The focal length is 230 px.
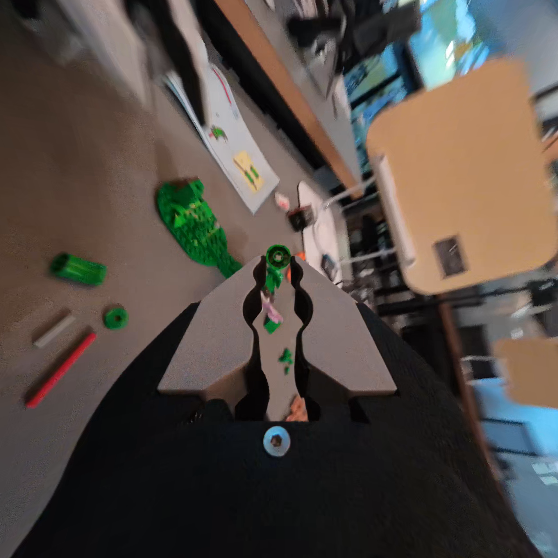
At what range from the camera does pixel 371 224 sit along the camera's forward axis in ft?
7.63

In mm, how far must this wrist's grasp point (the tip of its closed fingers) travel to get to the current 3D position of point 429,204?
397

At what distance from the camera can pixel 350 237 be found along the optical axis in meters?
2.43

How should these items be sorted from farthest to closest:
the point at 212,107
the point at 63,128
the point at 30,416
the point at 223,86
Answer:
the point at 223,86
the point at 212,107
the point at 63,128
the point at 30,416

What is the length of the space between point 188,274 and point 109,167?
0.366ft

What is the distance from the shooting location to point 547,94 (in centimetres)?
132.6

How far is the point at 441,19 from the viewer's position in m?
4.41

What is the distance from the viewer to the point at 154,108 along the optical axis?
0.25m

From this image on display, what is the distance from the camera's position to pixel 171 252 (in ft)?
0.75

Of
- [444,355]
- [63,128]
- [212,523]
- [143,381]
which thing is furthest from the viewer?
[444,355]

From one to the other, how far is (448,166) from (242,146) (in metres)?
0.35

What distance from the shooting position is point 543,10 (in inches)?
126.71

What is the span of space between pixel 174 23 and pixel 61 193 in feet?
0.44

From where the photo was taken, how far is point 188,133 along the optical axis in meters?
0.28

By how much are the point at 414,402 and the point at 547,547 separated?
434.6 cm

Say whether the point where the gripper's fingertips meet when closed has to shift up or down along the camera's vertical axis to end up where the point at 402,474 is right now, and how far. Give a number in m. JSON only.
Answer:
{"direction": "down", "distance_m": 0.051}

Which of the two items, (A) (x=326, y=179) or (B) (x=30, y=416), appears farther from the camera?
(A) (x=326, y=179)

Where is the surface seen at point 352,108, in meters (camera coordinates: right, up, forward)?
(0.845, 1.950, 2.673)

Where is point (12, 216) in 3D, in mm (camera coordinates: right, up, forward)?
(-167, 39, 147)

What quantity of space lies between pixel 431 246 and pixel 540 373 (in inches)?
50.03

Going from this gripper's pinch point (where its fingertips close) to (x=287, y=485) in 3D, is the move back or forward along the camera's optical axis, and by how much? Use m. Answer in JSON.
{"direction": "back", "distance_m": 0.109}

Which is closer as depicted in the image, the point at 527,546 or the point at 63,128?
the point at 527,546

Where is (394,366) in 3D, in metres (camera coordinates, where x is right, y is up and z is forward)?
(0.035, -0.026, 0.070)

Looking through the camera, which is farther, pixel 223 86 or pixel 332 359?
pixel 223 86

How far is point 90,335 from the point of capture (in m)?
0.16

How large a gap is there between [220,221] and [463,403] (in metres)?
1.70

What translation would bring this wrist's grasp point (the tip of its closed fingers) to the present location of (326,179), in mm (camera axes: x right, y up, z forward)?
(145, 292, 564)
